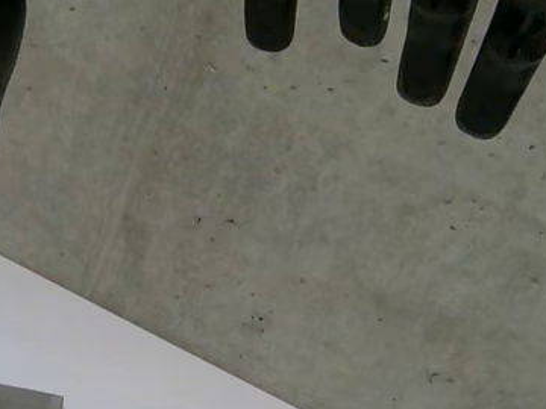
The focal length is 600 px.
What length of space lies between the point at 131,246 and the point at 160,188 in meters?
0.080

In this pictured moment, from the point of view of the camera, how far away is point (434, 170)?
636 mm

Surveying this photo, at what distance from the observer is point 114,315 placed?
0.716 m

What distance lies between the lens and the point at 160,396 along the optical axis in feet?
1.946

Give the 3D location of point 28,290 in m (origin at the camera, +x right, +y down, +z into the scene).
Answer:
(-0.290, 0.101, 0.688)

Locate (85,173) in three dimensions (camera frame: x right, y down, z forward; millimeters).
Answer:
(-227, -37, 720)

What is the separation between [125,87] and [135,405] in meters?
0.361

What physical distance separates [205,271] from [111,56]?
27.2 cm

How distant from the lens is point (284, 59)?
0.661 meters

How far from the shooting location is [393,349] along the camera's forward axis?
65.7cm

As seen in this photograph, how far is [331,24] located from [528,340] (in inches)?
15.35

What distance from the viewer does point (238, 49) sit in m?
0.671

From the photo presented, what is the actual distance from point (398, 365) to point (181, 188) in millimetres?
318

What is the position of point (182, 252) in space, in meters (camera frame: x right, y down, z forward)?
(-0.107, 0.057, 0.701)

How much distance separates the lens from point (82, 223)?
0.726 metres

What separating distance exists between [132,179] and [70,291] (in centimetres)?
16.6

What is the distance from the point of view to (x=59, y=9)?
71.2 centimetres

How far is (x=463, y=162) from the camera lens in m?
0.629
